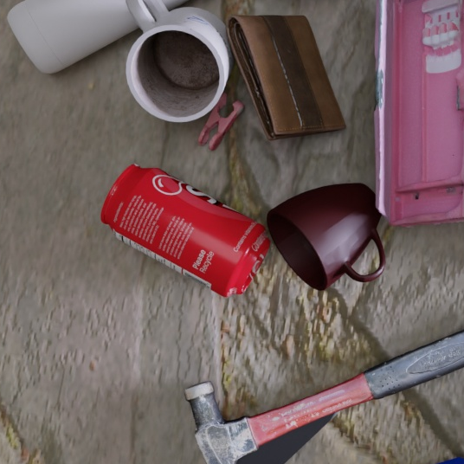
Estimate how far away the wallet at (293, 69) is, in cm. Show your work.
Opposite edges: (262, 15), (305, 135)
Actual size ≈ 11.9 cm
Apparent size = √((305 − 262)² + (135 − 15)²) = 127 px
Focal length ≈ 790 px
Depth = focal length × actual size / apparent size = 790 × 11.9 / 127 = 74.0 cm
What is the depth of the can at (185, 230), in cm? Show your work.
Opposite edges: (110, 188), (259, 268)
Actual size ≈ 15.4 cm
Apparent size = √((259 − 110)² + (268 − 188)²) = 169 px
Depth = focal length × actual size / apparent size = 790 × 15.4 / 169 = 72.0 cm
